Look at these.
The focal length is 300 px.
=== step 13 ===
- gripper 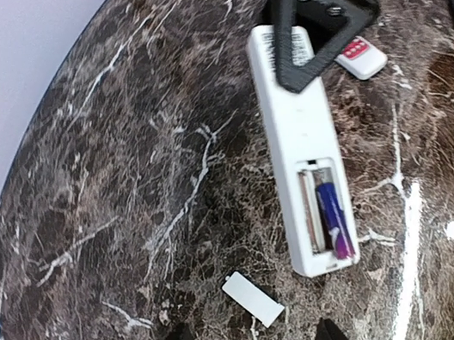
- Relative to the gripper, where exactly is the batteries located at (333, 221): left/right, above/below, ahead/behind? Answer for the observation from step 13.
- right 0.041 metres; up 0.006 metres; forward 0.065 metres
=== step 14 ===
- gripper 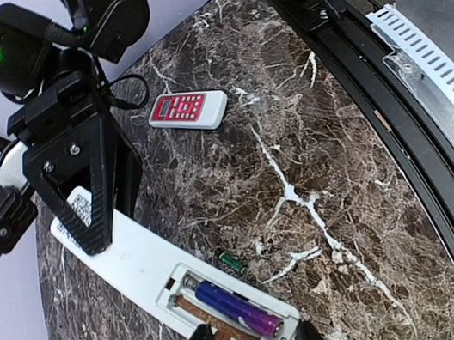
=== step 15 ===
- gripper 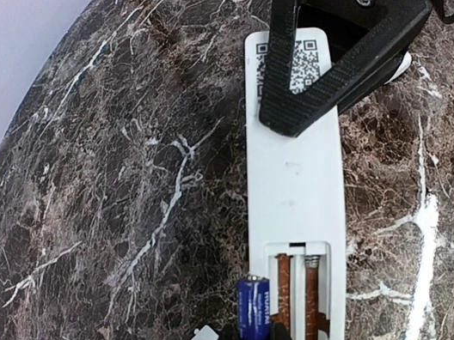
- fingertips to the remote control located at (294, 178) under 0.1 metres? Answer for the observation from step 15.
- yes
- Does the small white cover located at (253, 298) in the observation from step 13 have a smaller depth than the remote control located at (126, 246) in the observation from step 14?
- no
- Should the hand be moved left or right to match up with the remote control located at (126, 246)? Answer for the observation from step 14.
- left
